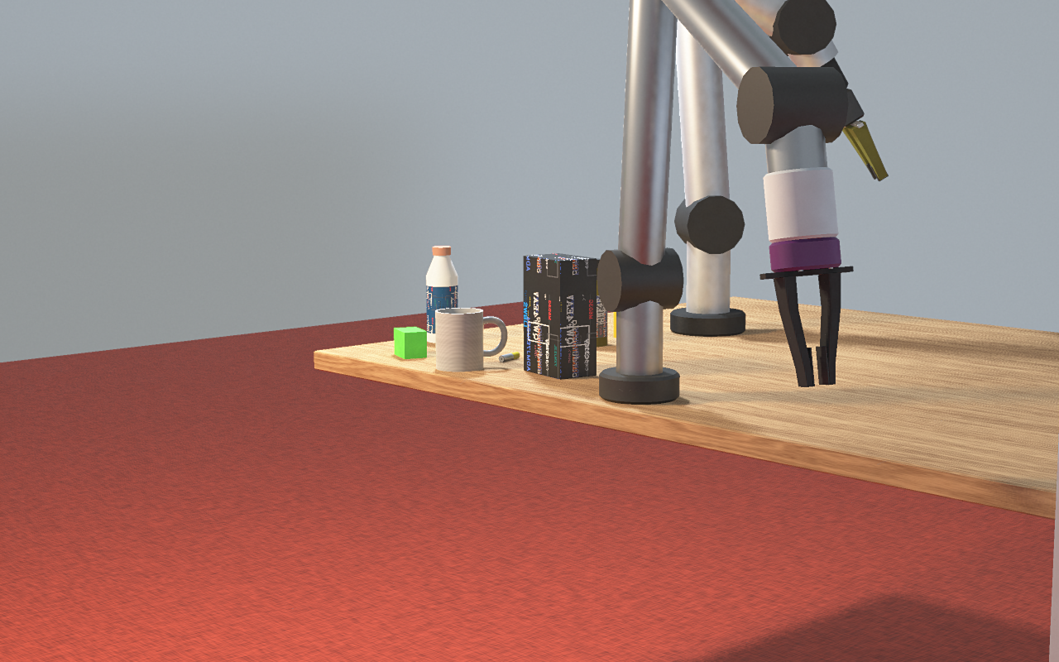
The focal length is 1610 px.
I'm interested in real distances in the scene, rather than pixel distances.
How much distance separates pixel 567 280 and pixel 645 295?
0.686 ft

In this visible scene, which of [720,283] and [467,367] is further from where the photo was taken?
[720,283]

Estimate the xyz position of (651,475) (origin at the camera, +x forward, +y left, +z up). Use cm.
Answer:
(467.0, -35.4, -41.9)

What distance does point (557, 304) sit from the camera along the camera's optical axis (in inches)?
88.85

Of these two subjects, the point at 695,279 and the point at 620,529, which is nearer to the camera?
the point at 695,279

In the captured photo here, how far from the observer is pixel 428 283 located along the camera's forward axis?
2.61 metres

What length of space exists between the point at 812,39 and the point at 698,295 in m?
0.46

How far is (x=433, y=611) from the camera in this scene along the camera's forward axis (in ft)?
11.24

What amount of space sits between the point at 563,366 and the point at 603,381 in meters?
0.17

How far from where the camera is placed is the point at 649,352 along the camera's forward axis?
208.8cm

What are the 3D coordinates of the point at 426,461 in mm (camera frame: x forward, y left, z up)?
(4866, 312, -394)

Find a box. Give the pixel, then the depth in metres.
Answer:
[559, 315], 2.254 metres

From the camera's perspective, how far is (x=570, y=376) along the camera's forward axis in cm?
227.5

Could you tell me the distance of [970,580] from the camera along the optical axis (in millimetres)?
3635

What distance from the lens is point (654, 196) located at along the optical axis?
2.05 metres

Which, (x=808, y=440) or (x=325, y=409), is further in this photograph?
(x=325, y=409)

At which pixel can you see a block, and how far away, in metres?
(410,342), 2.453 metres

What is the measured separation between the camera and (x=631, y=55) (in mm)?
2018

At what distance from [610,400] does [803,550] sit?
1.92 meters
